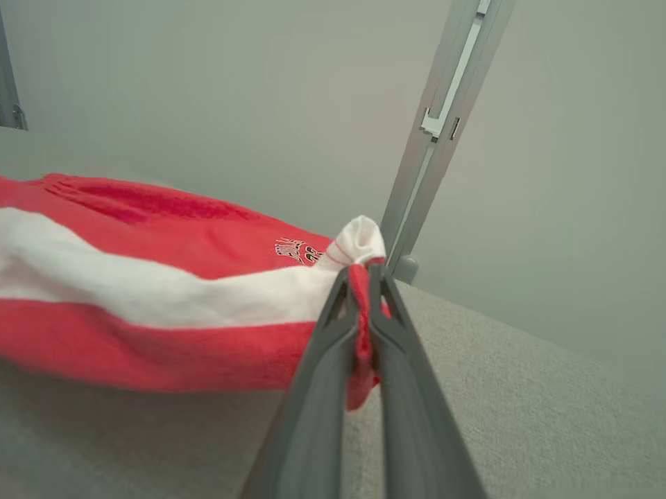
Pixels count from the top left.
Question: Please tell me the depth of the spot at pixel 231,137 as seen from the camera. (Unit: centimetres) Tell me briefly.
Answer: Depth: 69.1 cm.

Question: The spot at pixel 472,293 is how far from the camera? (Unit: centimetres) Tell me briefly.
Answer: About 64.7 cm from the camera.

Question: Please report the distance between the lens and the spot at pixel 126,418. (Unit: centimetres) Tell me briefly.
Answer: Roughly 18.7 cm.

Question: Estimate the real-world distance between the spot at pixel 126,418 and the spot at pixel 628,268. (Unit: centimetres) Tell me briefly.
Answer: About 67.7 cm.

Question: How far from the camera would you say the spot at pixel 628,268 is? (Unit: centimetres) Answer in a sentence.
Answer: It's 51.8 cm away.

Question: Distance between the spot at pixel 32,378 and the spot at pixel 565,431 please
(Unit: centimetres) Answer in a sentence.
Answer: I get 35.4 cm.

